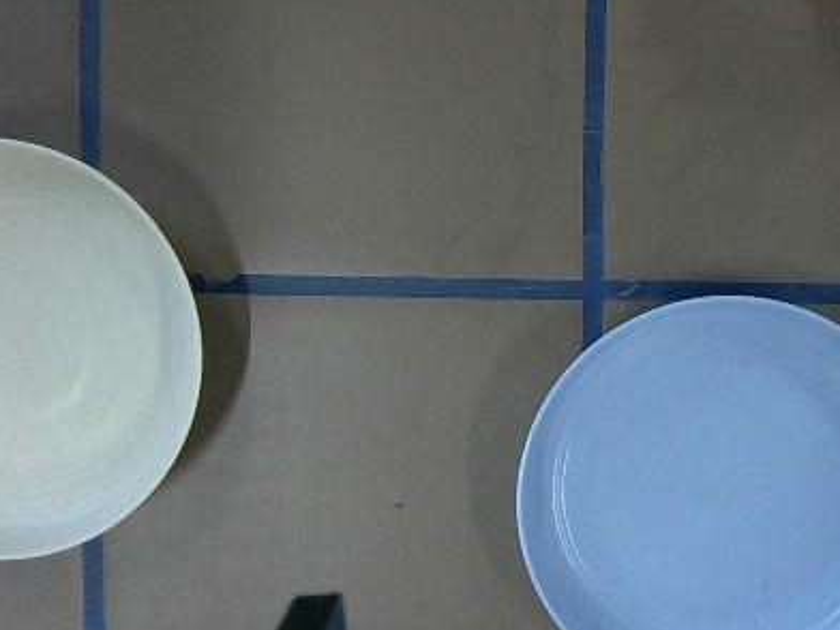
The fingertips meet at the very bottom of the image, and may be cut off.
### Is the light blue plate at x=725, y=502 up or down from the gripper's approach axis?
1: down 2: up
1

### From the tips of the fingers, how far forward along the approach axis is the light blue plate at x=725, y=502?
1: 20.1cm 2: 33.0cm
2

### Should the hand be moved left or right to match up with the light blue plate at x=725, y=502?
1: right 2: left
1

